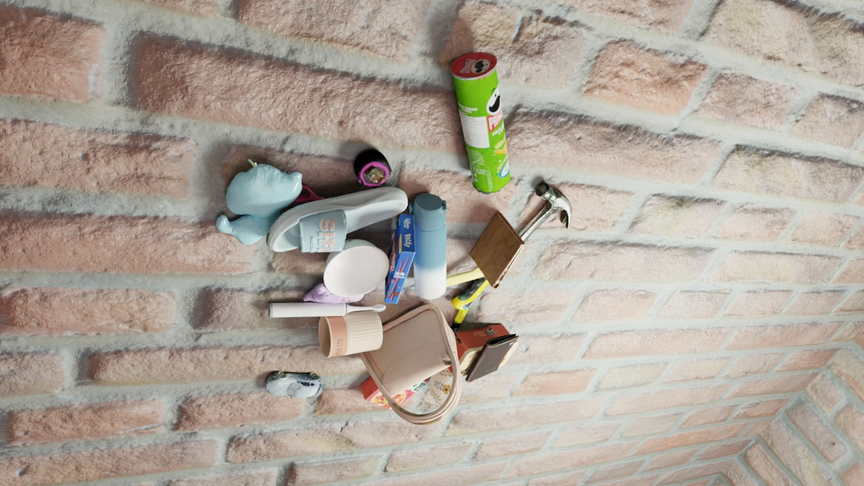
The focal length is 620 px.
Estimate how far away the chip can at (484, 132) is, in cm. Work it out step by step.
Edge pixels: (472, 52), (490, 193)
True size across the line of sight ≈ 23.0 cm
Size in the image = √((490 - 472)² + (193 - 52)²) = 142 px
Distance from the camera = focal length · true size / size in the image = 620 · 23.0 / 142 = 100.4 cm
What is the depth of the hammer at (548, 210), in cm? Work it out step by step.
Edge pixels: (558, 189), (463, 316)
True size across the line of sight ≈ 32.3 cm
Size in the image = √((558 - 463)² + (316 - 189)²) = 159 px
Distance from the camera = focal length · true size / size in the image = 620 · 32.3 / 159 = 125.9 cm
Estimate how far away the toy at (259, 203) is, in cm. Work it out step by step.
Edge pixels: (298, 172), (240, 242)
True size across the line of sight ≈ 14.2 cm
Size in the image = √((298 - 240)² + (242 - 172)²) = 91 px
Distance from the camera = focal length · true size / size in the image = 620 · 14.2 / 91 = 96.7 cm
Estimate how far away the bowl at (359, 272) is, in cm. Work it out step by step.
Edge pixels: (324, 268), (388, 268)
True size across the line of sight ≈ 11.3 cm
Size in the image = 388 - 324 = 64 px
Distance from the camera = focal length · true size / size in the image = 620 · 11.3 / 64 = 109.5 cm
